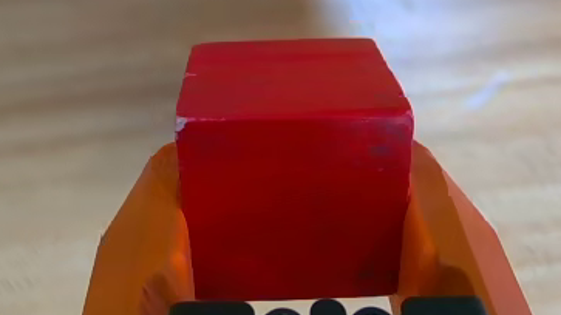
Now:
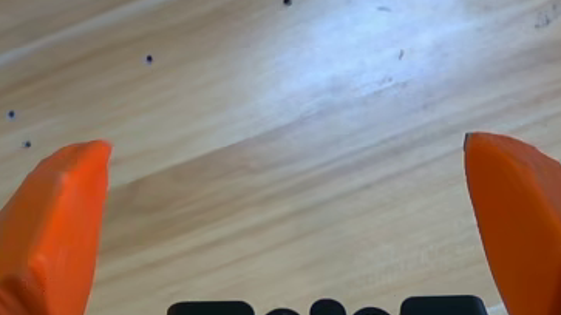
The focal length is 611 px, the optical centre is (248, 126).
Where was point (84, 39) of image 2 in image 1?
out of view
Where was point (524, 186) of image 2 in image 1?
on the gripper
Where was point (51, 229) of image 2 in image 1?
moved
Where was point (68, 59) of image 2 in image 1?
out of view
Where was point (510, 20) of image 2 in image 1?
out of view
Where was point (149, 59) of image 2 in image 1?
out of view
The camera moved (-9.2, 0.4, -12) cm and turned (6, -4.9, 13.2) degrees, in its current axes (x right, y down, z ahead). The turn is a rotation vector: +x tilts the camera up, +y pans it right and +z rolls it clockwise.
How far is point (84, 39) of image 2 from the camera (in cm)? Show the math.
In image 1: out of view, so can't triangulate
Depth ≈ 27.2 cm
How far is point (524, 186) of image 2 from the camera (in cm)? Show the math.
In image 1: it moves with the camera, so can't triangulate
Depth ≈ 11.2 cm
